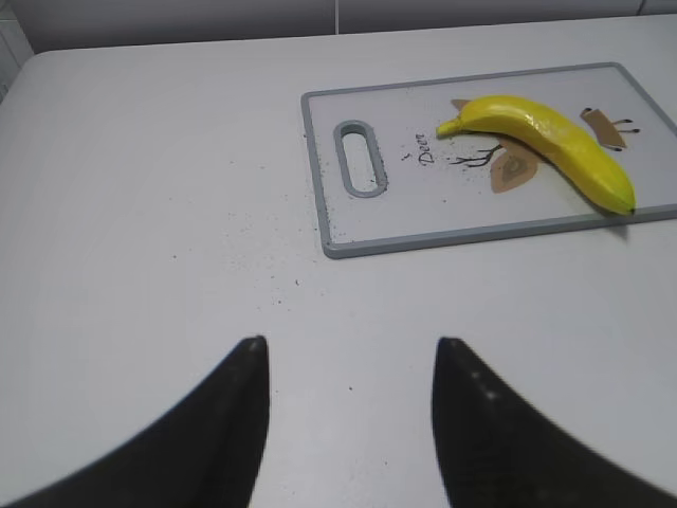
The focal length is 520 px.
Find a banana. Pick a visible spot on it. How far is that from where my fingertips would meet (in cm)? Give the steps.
Where the fingertips would meet: at (350, 390), depth ≈ 12.0 cm
Banana: at (527, 121), depth ≈ 48.0 cm
Ahead = object depth - fingertip depth = 48.0 - 12.0 = 36.0 cm
Right of the fingertips ≈ 17.0 cm
Down from the fingertips ≈ -14.1 cm
Total distance = √(ahead² + right² + down²) = √(36.0² + 17.0² + (-14.1)²) = 42.2 cm
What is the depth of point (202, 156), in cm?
51.1
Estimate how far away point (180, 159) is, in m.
0.508
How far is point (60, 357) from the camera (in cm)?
37.4
